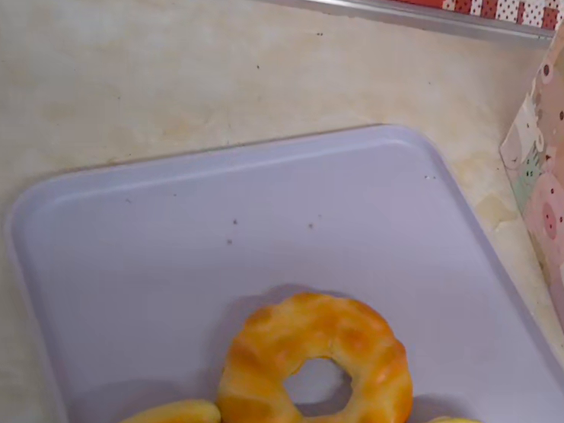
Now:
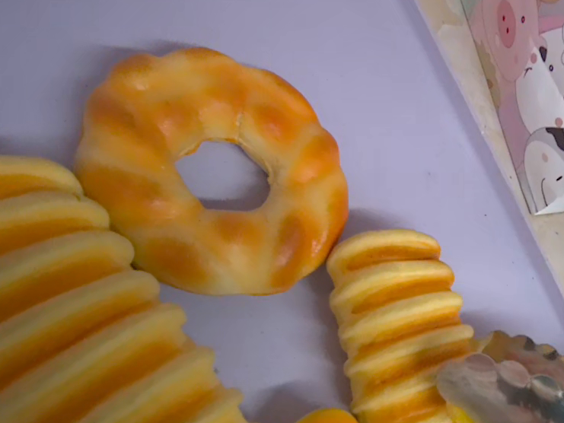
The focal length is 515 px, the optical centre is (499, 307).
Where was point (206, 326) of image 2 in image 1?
out of view
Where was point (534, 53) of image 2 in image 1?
out of view
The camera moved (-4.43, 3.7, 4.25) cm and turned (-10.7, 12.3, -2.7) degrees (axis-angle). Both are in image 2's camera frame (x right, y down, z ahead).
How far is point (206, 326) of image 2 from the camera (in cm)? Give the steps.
Match in image 1: out of view, so can't triangulate
Estimated depth ≈ 21.6 cm
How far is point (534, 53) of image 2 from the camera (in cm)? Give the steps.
Match in image 1: out of view, so can't triangulate
Estimated depth ≈ 31.5 cm
